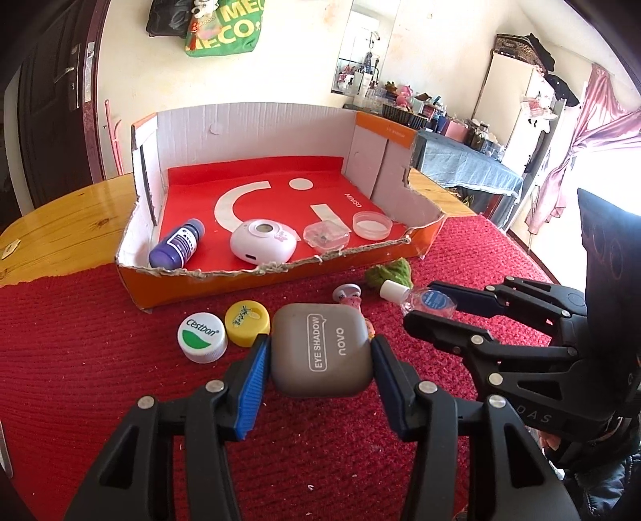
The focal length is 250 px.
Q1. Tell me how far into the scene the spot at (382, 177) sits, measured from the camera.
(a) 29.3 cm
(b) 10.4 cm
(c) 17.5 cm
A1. a

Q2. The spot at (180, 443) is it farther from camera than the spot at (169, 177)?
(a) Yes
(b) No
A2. b

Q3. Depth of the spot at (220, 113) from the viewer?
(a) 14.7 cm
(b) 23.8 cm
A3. b

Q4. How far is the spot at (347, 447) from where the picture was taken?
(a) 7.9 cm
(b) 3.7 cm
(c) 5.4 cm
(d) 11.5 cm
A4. d

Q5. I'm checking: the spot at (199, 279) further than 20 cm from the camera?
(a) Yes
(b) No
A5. b

